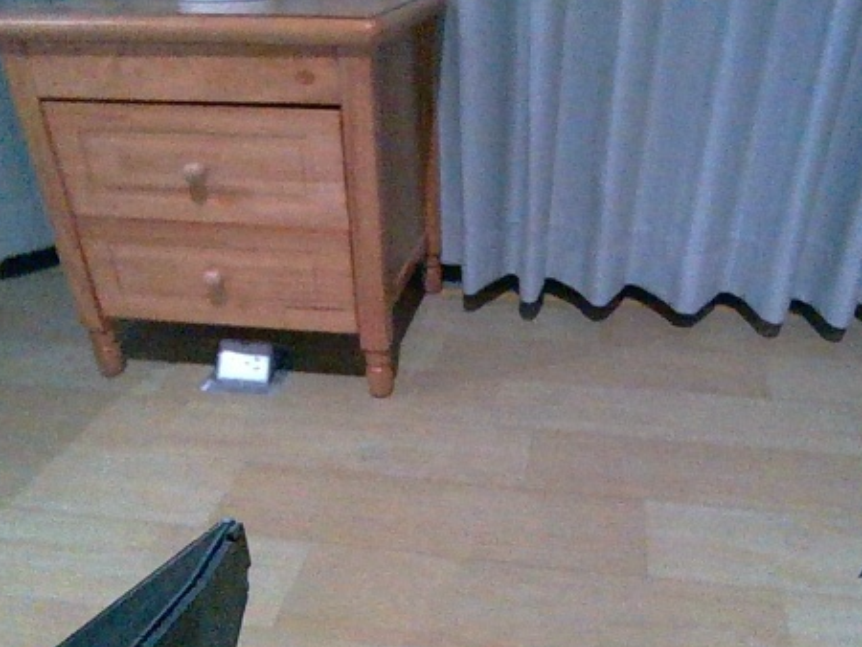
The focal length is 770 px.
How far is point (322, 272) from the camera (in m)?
0.944
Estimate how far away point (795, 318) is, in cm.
132.4
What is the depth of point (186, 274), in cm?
96.8
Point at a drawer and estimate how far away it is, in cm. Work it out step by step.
Pixel: (198, 163)
Edge pixels: (56, 158), (341, 170)
Size in the image = sqrt((341 - 56)**2 + (170 - 158)**2) = 285 px
Real size ~ 35.2 cm
Depth = focal length * real size / size in the image = 770 * 35.2 / 285 = 95.1 cm
